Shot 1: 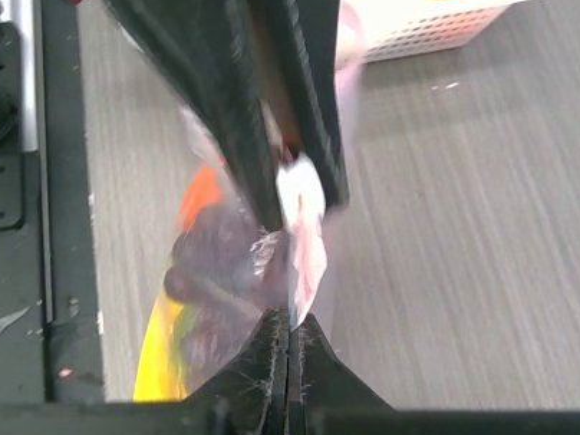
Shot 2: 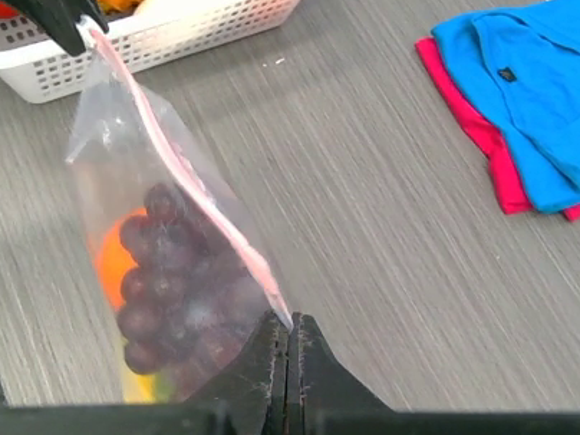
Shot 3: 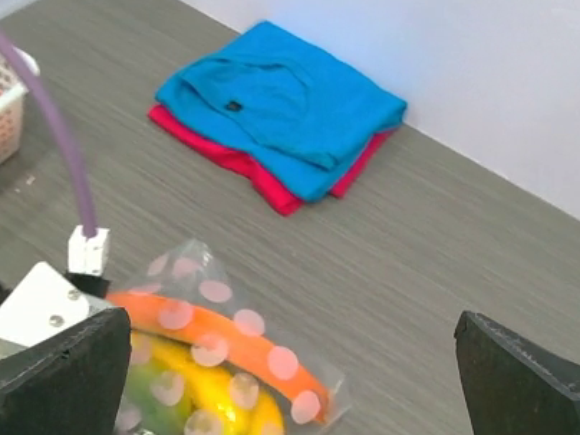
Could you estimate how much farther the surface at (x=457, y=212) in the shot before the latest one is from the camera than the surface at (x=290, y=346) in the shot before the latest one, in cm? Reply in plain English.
Depth difference is 43.2 cm.
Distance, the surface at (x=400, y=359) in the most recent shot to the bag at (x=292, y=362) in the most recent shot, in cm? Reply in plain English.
Somewhere around 16.2 cm.
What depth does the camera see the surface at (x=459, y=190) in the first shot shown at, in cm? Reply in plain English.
The camera is 48.7 cm from the surface at (x=459, y=190) in the first shot shown.
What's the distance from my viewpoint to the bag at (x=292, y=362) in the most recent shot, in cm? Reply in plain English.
Close to 41.2 cm.
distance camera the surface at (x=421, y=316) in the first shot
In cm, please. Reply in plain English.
44.0 cm or so.
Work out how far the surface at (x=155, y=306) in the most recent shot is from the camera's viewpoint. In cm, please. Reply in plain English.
Roughly 41.8 cm.
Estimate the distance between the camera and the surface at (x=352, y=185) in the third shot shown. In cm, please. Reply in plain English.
About 66.4 cm from the camera.
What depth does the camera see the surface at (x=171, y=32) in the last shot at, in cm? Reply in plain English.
Estimated at 79.6 cm.
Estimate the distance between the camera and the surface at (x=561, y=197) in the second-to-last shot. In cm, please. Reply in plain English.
Somewhere near 53.5 cm.
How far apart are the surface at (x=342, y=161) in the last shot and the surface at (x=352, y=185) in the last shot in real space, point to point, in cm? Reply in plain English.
About 4.6 cm, straight-line.
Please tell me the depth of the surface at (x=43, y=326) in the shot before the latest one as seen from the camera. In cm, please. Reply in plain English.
The camera is 43.4 cm from the surface at (x=43, y=326) in the shot before the latest one.
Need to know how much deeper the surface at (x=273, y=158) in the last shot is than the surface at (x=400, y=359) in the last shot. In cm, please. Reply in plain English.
It's 9.8 cm farther away.
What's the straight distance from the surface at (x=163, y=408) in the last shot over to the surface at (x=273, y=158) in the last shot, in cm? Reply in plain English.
roughly 31.8 cm
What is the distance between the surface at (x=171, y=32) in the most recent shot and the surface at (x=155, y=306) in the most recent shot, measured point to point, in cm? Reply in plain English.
50.0 cm or so.
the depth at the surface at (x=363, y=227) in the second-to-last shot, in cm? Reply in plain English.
I'd estimate 52.2 cm.
